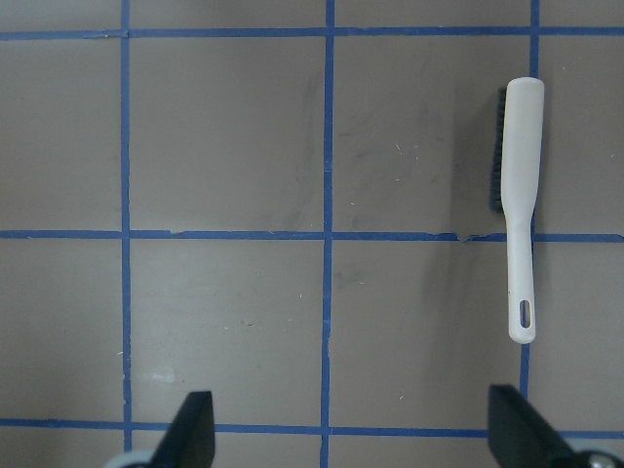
* **dist point (x=93, y=133) to point (x=564, y=302) (m):** 0.596
* **est. distance point (x=206, y=296) to point (x=425, y=442) (m):** 0.321
* **measured depth of point (x=564, y=302) (m):** 0.536
